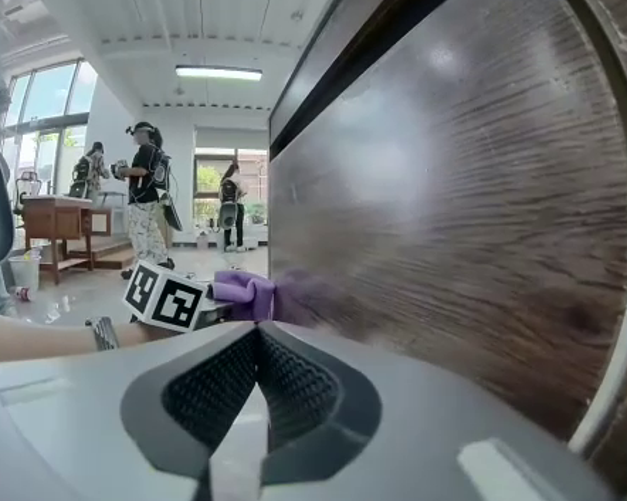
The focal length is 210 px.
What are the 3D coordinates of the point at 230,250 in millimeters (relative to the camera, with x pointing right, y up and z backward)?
(-1377, -24, -3435)

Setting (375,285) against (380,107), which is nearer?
(380,107)

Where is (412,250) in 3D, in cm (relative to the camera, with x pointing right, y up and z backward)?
(5.1, -0.1, -11.3)

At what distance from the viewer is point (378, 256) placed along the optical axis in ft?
0.45

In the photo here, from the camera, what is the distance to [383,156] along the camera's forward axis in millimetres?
120

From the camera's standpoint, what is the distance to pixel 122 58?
1461 mm

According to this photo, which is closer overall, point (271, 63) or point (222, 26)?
point (222, 26)

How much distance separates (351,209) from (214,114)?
4731 mm

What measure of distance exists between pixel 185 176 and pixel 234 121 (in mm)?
1567

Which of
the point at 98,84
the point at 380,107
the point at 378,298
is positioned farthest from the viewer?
the point at 98,84

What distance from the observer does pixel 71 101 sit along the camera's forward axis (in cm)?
214.7

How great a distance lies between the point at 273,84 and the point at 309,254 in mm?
3975

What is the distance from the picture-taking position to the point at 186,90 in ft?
8.74

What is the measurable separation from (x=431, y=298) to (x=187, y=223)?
446.6 centimetres

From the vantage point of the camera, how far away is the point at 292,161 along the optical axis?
0.782ft

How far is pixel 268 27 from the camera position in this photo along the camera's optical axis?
171.5 centimetres

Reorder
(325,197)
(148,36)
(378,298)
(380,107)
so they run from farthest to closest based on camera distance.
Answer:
(148,36)
(325,197)
(378,298)
(380,107)

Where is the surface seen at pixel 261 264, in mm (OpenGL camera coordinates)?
(-611, -179, -2543)

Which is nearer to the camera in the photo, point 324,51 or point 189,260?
point 324,51

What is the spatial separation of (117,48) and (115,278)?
2837 millimetres

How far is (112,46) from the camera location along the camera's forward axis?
1.14 metres

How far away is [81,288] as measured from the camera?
1.07 metres

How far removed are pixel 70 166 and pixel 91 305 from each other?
4801 mm
